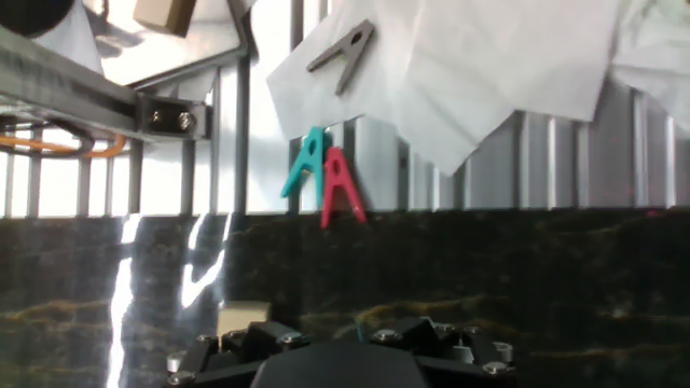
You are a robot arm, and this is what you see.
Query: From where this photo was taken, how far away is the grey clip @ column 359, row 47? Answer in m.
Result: around 0.347 metres
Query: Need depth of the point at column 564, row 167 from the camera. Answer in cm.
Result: around 34.5 centimetres
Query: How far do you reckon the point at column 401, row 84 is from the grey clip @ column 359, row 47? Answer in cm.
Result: around 4.0 centimetres
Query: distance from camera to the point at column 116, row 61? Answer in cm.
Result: around 35.8 centimetres
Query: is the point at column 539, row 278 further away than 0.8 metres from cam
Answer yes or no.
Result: no
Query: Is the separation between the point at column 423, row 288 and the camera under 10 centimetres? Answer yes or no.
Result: no
